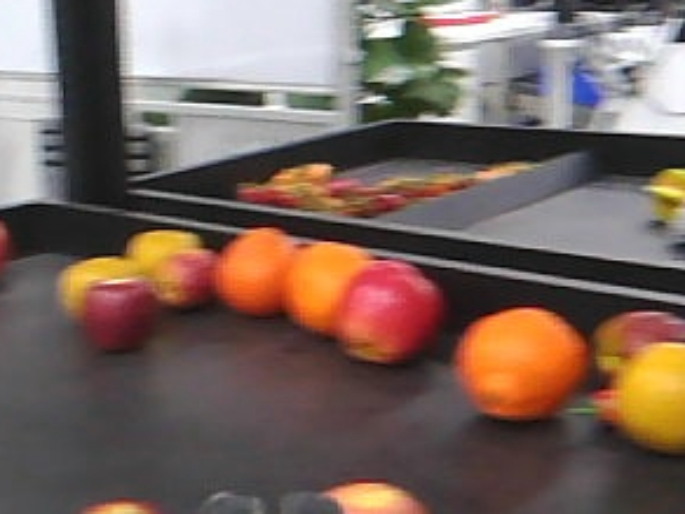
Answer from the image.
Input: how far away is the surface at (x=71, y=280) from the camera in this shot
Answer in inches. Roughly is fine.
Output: 48 inches
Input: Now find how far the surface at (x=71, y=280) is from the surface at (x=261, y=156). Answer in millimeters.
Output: 751 millimeters
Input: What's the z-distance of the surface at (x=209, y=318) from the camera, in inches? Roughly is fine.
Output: 49 inches
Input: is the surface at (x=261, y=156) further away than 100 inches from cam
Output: No
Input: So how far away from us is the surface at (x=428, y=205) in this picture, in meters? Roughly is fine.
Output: 1.58 meters
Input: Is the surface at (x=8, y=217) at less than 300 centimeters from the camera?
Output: Yes
